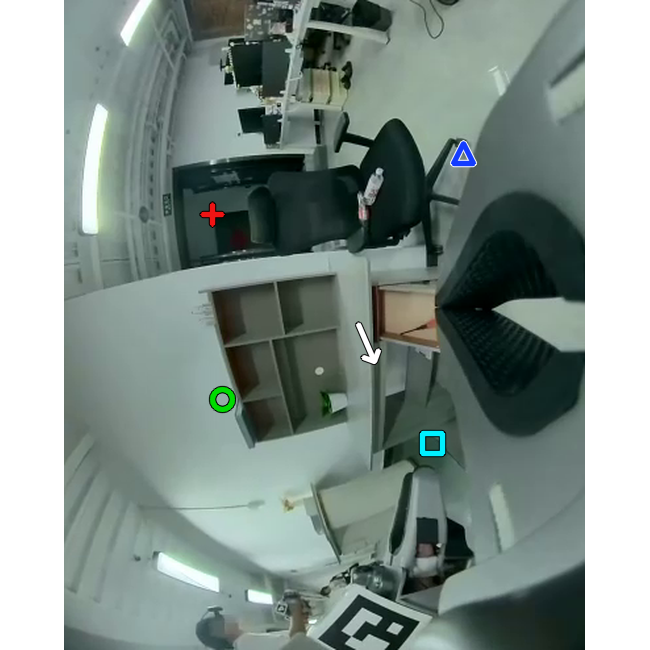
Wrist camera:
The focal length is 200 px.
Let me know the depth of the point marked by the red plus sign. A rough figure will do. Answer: 3.25 m
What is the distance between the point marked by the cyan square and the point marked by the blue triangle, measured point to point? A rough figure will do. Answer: 1.65 m
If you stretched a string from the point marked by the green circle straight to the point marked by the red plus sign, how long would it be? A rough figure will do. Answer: 3.67 m
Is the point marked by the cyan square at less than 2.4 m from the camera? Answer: yes
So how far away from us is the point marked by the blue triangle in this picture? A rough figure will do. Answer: 0.67 m
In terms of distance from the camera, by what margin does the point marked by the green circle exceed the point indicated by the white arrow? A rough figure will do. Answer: 0.35 m
